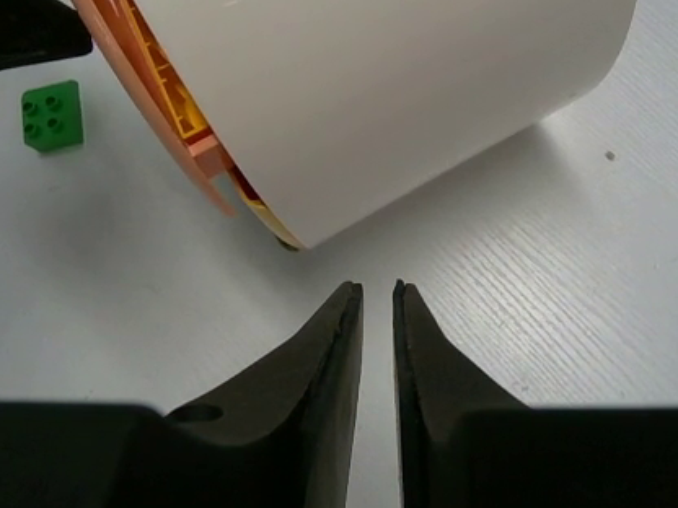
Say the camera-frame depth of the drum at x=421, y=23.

0.207 meters

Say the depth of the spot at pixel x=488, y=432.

0.033 meters

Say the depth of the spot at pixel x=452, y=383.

0.089 meters

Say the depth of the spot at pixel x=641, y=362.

0.366 meters

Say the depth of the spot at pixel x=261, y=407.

0.081 meters

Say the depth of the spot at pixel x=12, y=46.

0.223 meters

